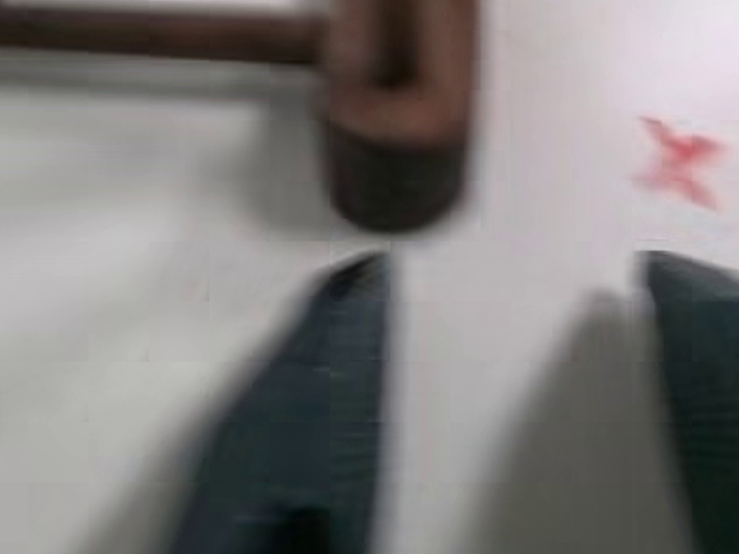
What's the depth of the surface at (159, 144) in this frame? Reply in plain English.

The surface at (159, 144) lies at roughly 12.6 cm from the camera.

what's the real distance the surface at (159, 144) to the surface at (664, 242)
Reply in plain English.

The surface at (664, 242) lies at a distance from the surface at (159, 144) of about 8.3 cm.

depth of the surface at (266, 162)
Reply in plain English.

The distance between the lens and the surface at (266, 162) is 12.3 cm.

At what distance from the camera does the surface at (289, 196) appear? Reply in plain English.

The camera depth at the surface at (289, 196) is 11.9 cm.

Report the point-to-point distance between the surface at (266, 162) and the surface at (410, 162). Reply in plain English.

The surface at (266, 162) and the surface at (410, 162) are 3.1 cm apart.

